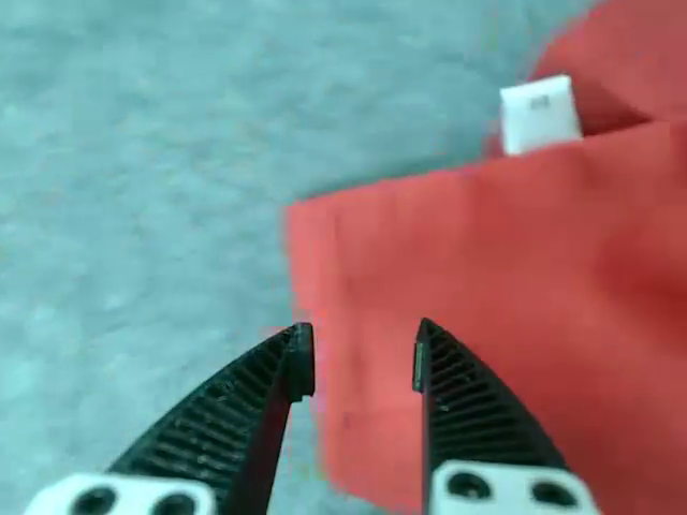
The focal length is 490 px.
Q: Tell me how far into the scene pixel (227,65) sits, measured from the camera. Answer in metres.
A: 0.152 metres
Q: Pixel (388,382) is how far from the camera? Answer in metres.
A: 0.152 metres
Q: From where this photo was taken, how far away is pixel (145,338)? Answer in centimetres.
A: 16.3 centimetres
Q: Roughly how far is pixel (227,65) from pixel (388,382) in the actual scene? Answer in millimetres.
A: 111 millimetres
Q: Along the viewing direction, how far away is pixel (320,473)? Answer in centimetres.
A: 16.9 centimetres
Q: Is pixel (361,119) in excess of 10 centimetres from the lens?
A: yes
